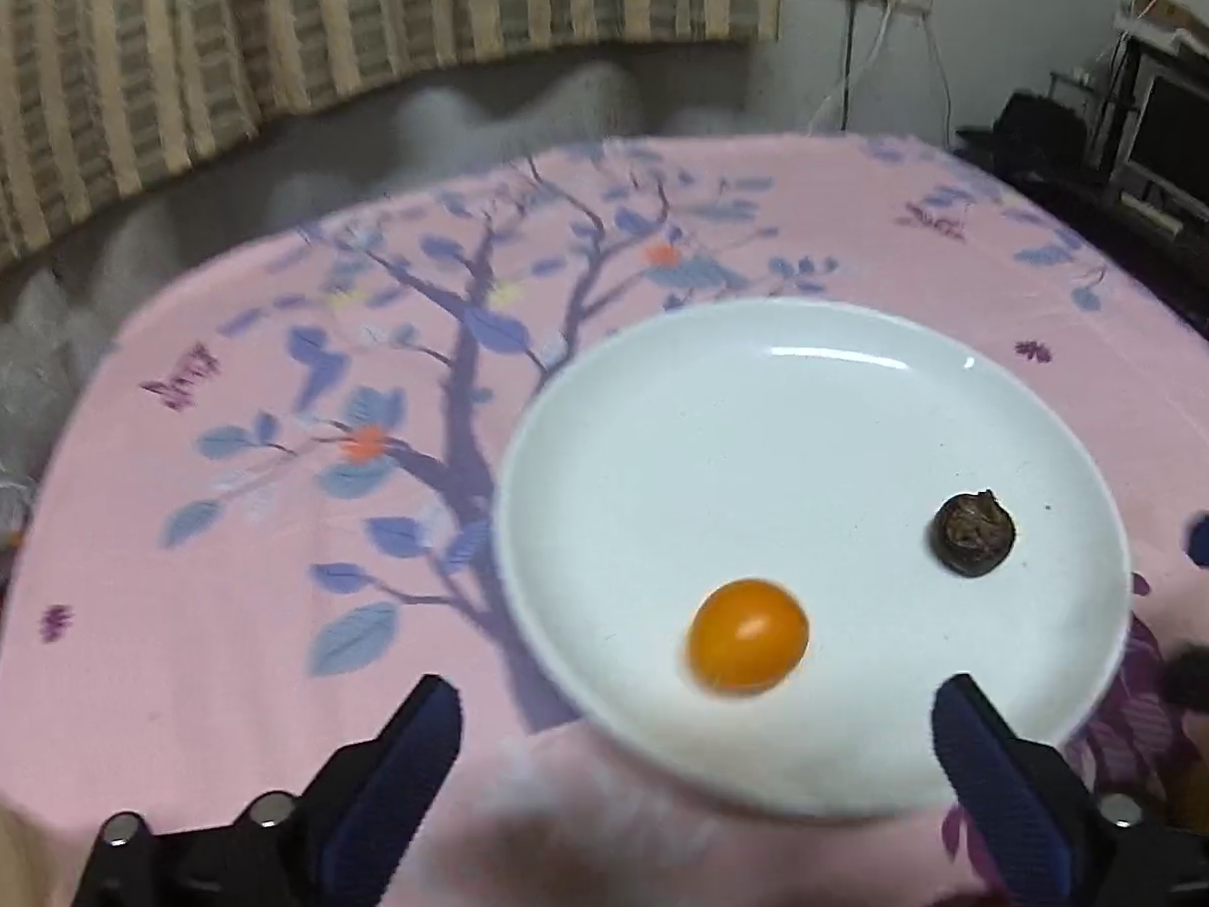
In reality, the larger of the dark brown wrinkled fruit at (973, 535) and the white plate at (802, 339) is the white plate.
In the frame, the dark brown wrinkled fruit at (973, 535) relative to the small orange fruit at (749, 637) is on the right.
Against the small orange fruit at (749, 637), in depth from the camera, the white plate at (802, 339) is farther.
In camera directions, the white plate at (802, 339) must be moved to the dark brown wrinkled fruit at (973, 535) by 5.3 cm right, 10.1 cm down and 8.5 cm back.
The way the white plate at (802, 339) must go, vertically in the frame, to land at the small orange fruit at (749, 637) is down.
